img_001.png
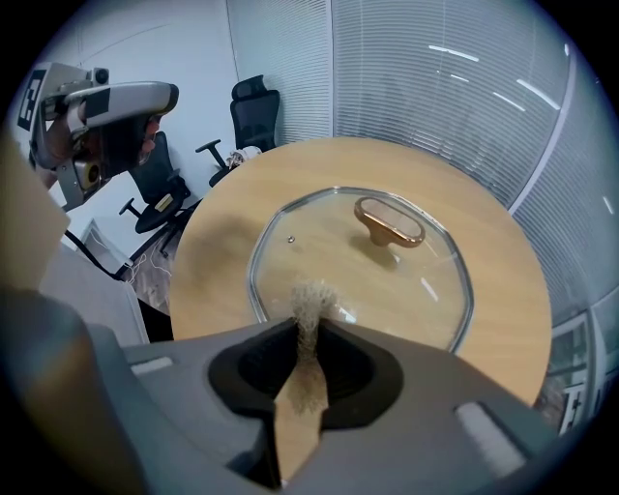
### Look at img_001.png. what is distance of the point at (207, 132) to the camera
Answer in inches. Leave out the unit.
45

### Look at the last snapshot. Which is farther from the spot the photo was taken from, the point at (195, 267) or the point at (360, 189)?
point at (360, 189)

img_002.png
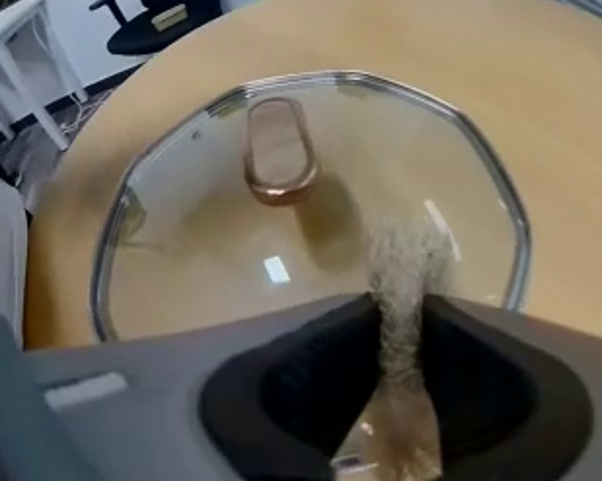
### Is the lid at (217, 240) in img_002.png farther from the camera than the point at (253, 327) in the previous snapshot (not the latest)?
yes

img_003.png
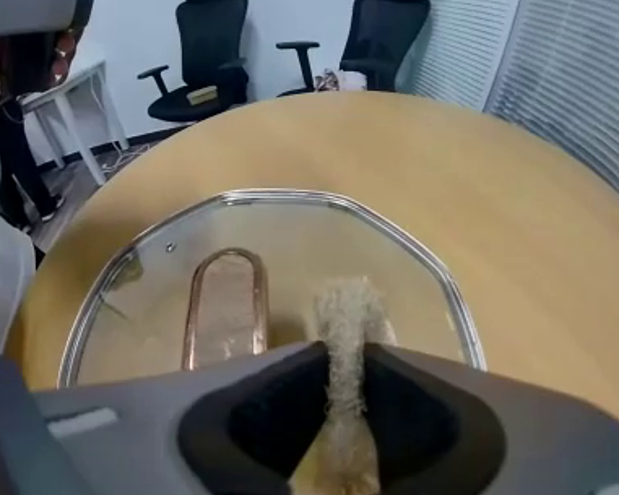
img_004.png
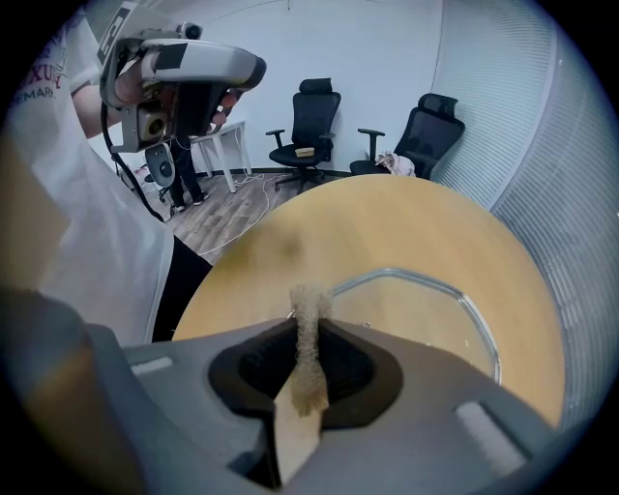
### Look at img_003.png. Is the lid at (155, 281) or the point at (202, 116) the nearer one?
lid at (155, 281)

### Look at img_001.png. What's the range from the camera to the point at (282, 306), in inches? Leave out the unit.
6

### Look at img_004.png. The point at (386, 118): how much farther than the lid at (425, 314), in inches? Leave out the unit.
40

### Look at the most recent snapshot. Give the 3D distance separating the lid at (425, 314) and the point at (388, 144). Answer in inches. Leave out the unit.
75

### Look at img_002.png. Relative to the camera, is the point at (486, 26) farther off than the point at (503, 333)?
yes

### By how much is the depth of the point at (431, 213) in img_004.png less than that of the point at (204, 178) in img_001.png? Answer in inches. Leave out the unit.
46

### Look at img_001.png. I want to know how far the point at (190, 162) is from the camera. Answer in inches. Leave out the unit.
48

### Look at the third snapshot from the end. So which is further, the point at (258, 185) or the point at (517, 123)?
point at (517, 123)

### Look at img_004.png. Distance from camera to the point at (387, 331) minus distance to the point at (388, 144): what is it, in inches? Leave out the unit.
-48

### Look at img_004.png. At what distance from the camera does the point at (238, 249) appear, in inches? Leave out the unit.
8

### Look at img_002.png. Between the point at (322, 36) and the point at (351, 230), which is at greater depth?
point at (322, 36)

